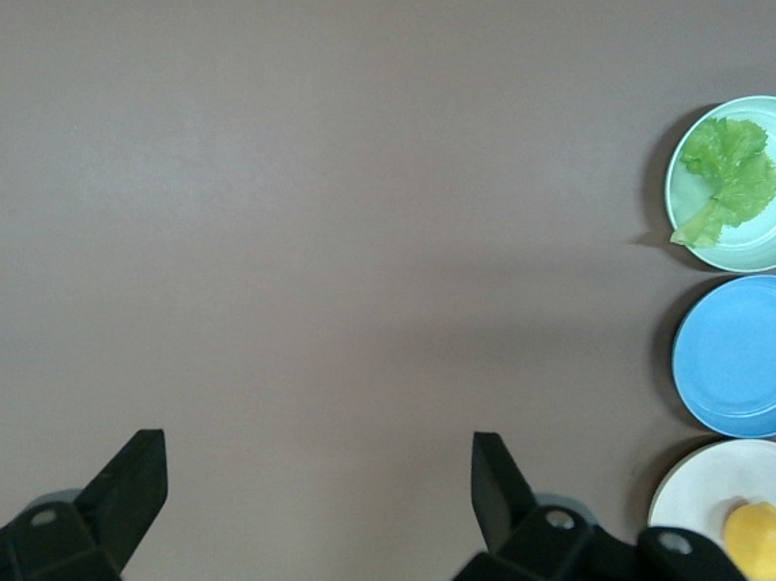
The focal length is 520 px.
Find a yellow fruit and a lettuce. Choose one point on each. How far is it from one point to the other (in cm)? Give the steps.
Yellow fruit: at (751, 526), depth ≈ 61.1 cm
Lettuce: at (724, 151), depth ≈ 58.6 cm
Gap across the image ≈ 44.2 cm
Depth gap = 61.1 - 58.6 = 2.5 cm
Straight-line distance = √(gap across the image² + depth gap²) = √(44.2² + 2.5²) = 44.3 cm
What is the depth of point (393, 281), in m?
0.615
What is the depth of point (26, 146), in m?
0.596
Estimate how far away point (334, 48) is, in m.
0.587
